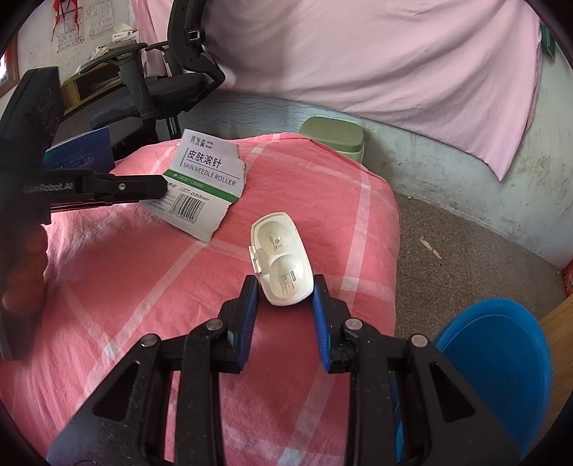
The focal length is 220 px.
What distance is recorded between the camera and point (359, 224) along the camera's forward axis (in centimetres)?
14.2

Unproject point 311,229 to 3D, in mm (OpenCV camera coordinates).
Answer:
(18, 1, 138)

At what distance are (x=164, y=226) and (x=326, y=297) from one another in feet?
0.404

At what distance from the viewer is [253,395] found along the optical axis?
7.1cm

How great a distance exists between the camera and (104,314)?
8.9 centimetres

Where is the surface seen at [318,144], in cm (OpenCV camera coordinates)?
(3.5, -8.3, 20.4)

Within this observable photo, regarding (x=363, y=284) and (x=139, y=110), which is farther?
(x=139, y=110)

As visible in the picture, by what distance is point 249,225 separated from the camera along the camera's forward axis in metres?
0.140

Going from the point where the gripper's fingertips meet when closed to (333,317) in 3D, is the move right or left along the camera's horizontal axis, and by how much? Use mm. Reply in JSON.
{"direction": "right", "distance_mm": 19}

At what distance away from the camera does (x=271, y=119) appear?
0.924 m

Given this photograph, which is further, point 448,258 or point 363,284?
point 448,258

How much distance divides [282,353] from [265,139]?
0.196 m

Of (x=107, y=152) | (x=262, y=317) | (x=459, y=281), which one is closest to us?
(x=262, y=317)

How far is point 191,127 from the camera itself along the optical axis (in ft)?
3.687

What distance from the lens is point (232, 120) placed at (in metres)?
1.005

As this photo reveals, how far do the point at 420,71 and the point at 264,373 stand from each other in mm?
855

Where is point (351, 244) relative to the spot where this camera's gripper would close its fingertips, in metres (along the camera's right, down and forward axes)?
(0.041, -0.027, 0.001)

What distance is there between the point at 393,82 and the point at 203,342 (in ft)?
2.767

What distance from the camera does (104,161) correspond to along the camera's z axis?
0.720 ft

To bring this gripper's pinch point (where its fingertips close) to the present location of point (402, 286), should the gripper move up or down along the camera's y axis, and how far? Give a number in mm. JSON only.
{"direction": "down", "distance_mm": 155}

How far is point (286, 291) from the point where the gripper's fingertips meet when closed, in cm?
2.7

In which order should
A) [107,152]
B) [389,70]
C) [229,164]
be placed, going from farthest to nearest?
[389,70]
[107,152]
[229,164]

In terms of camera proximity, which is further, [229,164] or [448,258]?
[448,258]

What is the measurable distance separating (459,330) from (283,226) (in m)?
0.176

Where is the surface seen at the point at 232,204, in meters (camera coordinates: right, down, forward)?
(-0.036, -0.017, 0.153)

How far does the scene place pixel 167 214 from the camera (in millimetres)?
140

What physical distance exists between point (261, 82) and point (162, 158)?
775 mm
